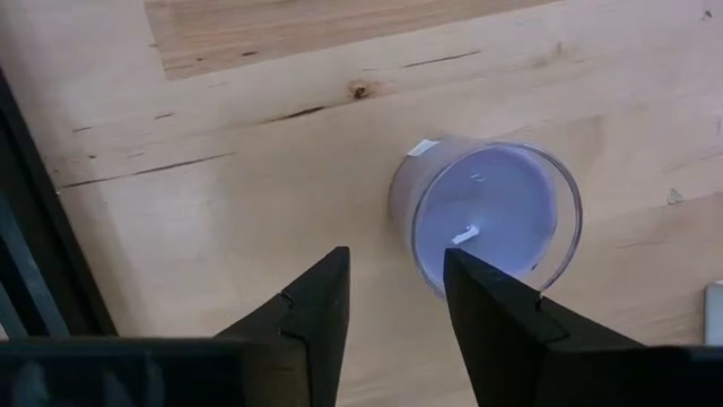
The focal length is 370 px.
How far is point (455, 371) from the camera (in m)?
0.164
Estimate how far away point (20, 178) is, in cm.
12.1
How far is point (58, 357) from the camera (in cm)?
3.6
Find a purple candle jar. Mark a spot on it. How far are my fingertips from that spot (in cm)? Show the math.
Where the fingertips would meet: at (398, 270), depth ≈ 11.0 cm
Purple candle jar: at (486, 196), depth ≈ 13.1 cm
Forward = object depth − fingertip depth = 13.1 − 11.0 = 2.1 cm
Right of the fingertips ≈ 3.4 cm
Down from the fingertips ≈ -2.3 cm
Total distance = √(forward² + right² + down²) = √(2.1² + 3.4² + (-2.3)²) = 4.6 cm
